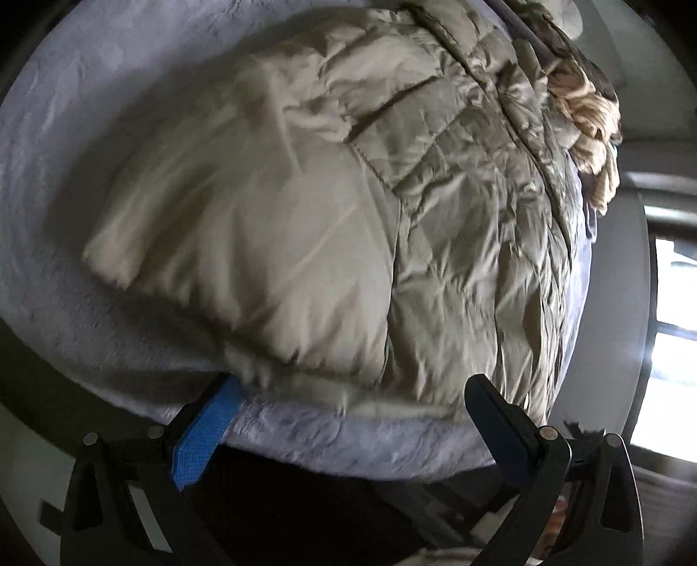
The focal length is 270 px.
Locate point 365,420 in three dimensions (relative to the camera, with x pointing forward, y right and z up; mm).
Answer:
(128, 7, -63)

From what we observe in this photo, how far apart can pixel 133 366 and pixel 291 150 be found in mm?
99

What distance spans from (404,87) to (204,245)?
0.148 metres

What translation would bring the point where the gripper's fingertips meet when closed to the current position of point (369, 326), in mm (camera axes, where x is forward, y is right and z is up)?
(-30, 7, 23)

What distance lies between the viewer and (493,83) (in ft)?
0.668

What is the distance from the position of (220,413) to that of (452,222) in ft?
0.481

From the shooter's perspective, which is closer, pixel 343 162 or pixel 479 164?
pixel 343 162

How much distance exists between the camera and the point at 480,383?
90mm

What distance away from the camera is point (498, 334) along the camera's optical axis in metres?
0.162

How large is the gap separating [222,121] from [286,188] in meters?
0.035

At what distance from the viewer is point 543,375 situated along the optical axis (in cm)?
19.3

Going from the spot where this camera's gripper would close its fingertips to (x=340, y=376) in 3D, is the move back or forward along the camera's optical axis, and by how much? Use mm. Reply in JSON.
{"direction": "back", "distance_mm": 33}

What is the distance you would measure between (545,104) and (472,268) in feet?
1.400

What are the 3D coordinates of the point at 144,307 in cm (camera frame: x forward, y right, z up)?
(7.4, -7.2, -0.4)

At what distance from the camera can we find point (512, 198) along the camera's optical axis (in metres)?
0.188

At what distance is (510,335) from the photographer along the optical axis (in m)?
0.167

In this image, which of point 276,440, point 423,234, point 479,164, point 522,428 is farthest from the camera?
point 479,164

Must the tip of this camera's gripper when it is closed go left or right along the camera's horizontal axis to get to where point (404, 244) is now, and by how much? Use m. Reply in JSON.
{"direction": "right", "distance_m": 0.024}

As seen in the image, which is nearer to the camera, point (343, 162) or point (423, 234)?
point (343, 162)

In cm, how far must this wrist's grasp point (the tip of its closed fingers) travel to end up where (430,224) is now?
8.3

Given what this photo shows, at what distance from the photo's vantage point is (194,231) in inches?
2.84

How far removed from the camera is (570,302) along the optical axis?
502 millimetres

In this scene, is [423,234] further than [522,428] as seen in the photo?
Yes

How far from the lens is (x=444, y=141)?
0.146 m

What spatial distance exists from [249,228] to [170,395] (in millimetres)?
70

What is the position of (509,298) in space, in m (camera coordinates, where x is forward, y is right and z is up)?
(0.174, 0.114, -0.003)

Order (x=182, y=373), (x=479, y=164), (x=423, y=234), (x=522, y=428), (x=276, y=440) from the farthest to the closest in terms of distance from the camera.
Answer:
(x=479, y=164) → (x=423, y=234) → (x=276, y=440) → (x=182, y=373) → (x=522, y=428)
